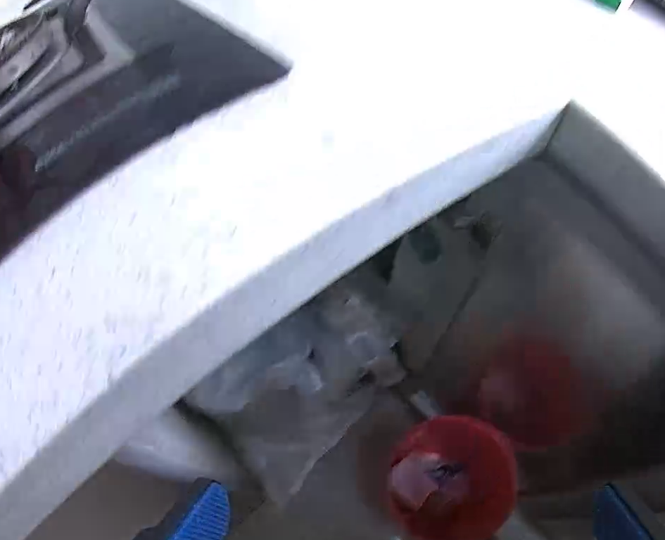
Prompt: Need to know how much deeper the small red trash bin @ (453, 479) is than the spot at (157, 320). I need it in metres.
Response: How much farther the small red trash bin @ (453, 479) is than the spot at (157, 320) from the camera: 0.579 m.

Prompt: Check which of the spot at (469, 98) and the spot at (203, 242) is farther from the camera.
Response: In terms of distance to the camera, between the spot at (469, 98) and the spot at (203, 242) the larger belongs to the spot at (469, 98).

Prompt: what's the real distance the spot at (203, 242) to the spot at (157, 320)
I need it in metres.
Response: The vector from the spot at (203, 242) to the spot at (157, 320) has a length of 0.035 m.

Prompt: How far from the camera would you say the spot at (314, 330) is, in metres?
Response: Looking through the camera, the spot at (314, 330) is about 0.627 m away.

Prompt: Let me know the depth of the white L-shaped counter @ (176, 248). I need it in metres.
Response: From the lens, the white L-shaped counter @ (176, 248) is about 0.163 m away.

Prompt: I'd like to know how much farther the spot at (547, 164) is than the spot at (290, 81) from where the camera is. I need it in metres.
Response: The camera's distance to the spot at (547, 164) is greater than its distance to the spot at (290, 81) by 0.055 m.

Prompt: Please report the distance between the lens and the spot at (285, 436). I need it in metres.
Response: The depth of the spot at (285, 436) is 0.731 m.

